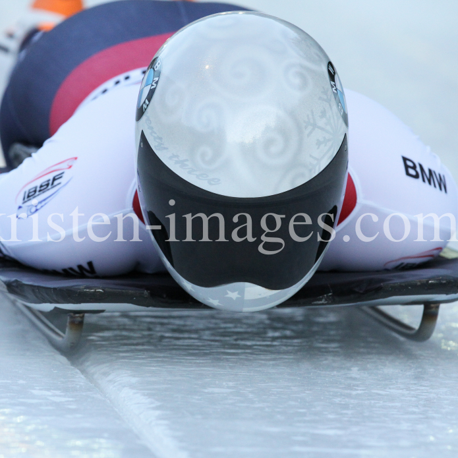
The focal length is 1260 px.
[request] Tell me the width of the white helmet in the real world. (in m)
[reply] 0.22
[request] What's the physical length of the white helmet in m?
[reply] 0.32
